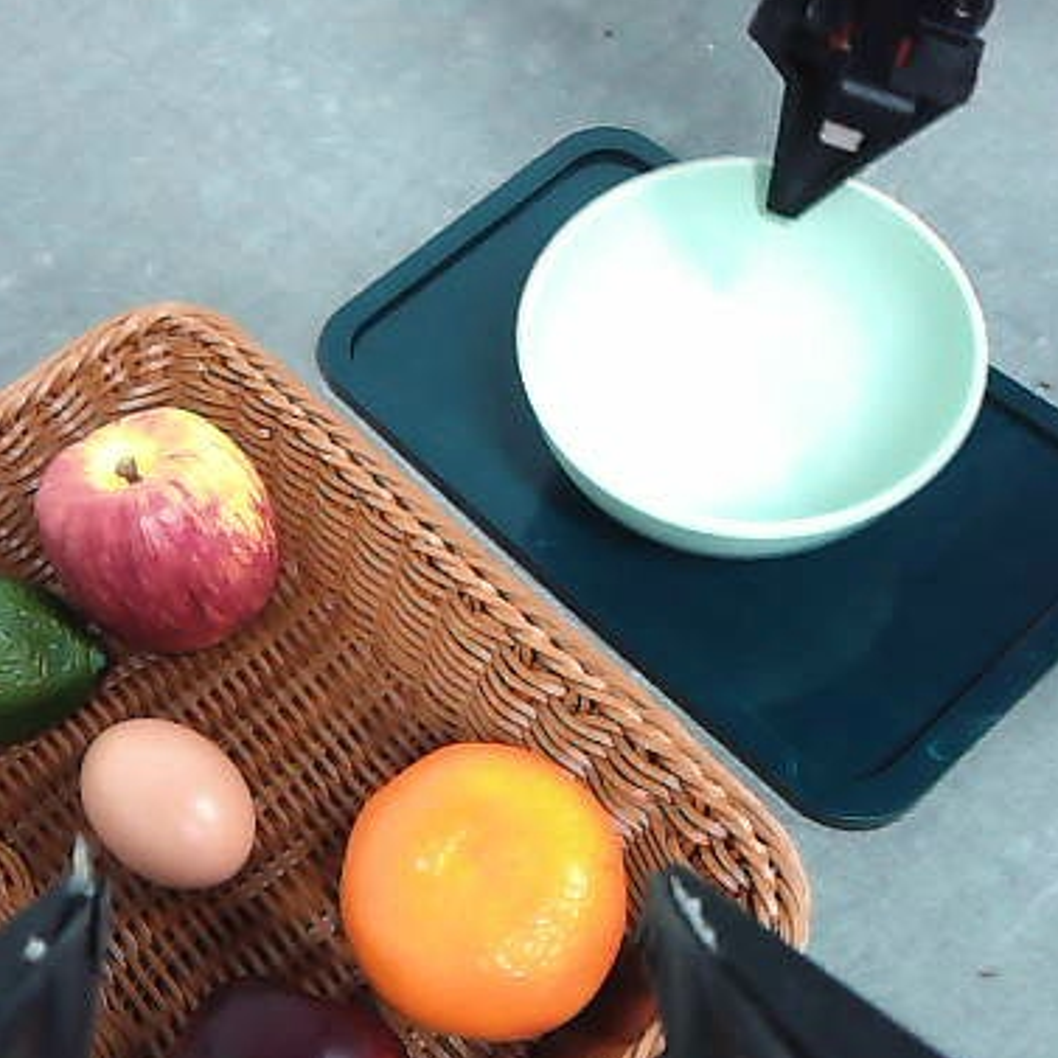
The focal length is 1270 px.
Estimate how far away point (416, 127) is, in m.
0.55
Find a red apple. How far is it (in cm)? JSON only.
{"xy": [158, 529], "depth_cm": 37.3}
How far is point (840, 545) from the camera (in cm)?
42.4
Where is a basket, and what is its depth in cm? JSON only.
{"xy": [399, 646], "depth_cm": 40.9}
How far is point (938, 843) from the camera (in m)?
0.38
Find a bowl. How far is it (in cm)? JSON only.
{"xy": [750, 380], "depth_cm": 45.0}
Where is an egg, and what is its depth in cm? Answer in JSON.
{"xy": [169, 804], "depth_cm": 36.3}
